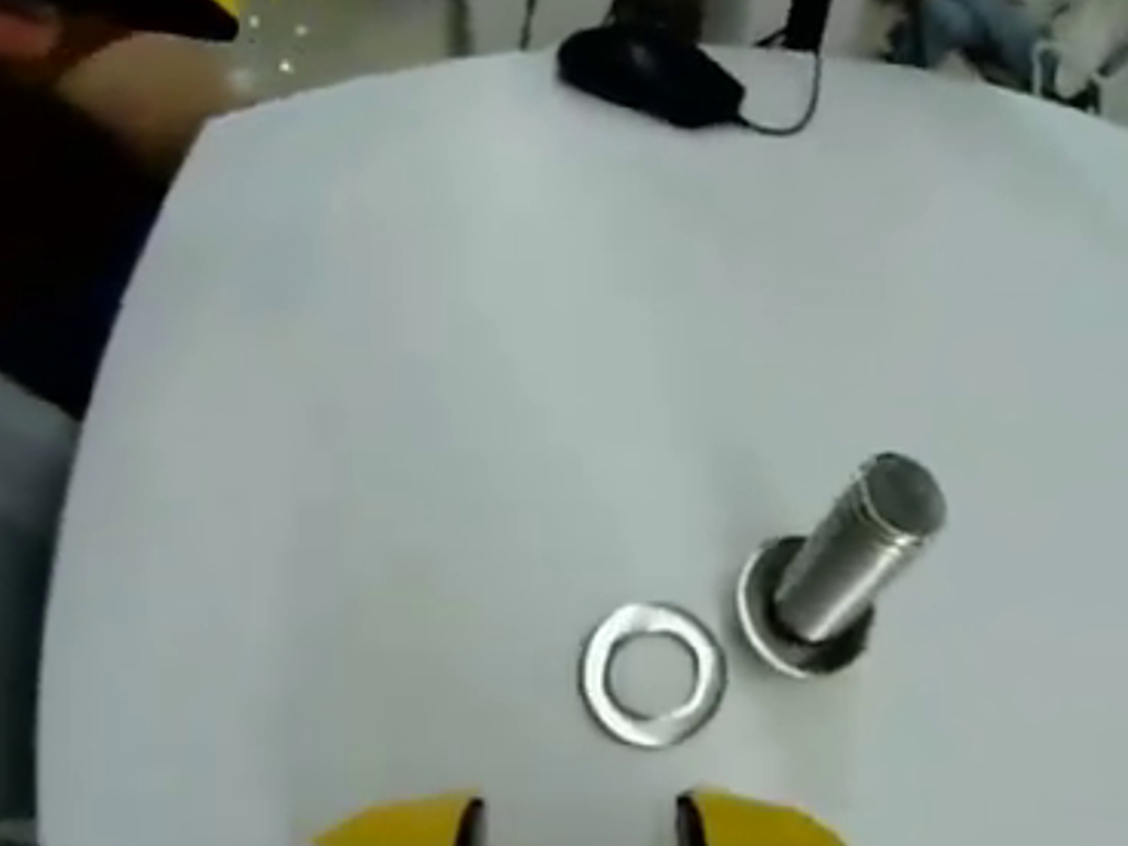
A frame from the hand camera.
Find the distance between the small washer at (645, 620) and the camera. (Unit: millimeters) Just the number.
161

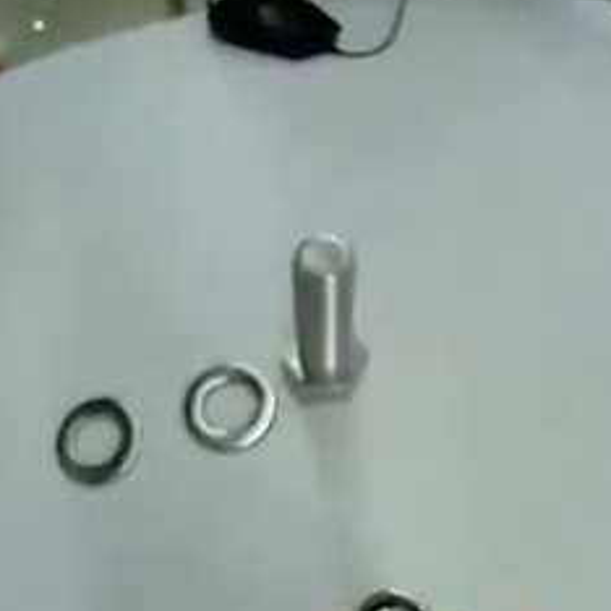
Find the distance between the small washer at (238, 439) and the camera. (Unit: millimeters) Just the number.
199

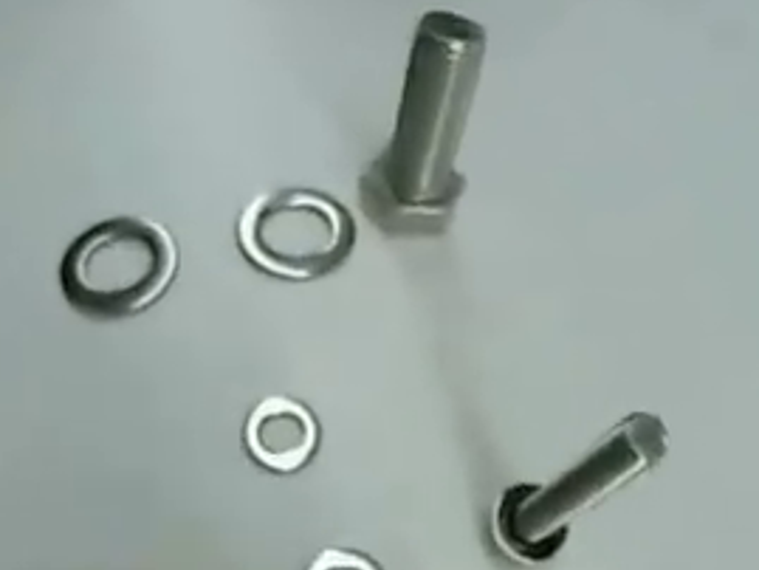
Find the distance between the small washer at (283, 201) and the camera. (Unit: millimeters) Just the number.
187

